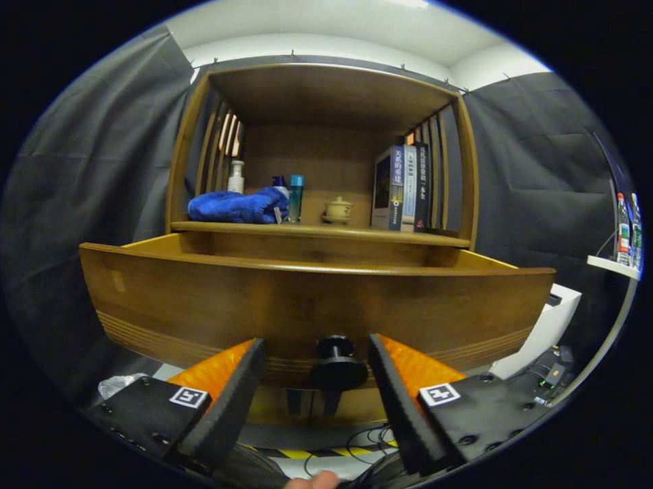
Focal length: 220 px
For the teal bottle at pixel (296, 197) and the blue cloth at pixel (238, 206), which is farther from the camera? teal bottle
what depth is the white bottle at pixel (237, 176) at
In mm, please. 551
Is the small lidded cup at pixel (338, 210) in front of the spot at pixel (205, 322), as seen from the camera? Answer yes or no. No.
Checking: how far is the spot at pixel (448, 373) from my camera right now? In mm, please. 79
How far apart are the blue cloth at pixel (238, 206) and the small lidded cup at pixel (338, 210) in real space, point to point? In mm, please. 308
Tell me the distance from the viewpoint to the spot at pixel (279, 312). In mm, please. 143
